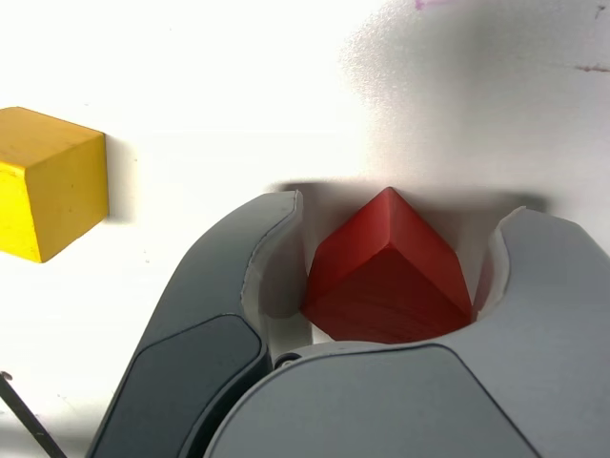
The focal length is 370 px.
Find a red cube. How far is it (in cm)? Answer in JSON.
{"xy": [389, 271], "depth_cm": 10.7}
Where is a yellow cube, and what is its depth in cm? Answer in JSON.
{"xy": [50, 182], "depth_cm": 13.0}
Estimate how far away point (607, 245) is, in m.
0.130
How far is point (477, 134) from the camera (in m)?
0.122
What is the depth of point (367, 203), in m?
0.141
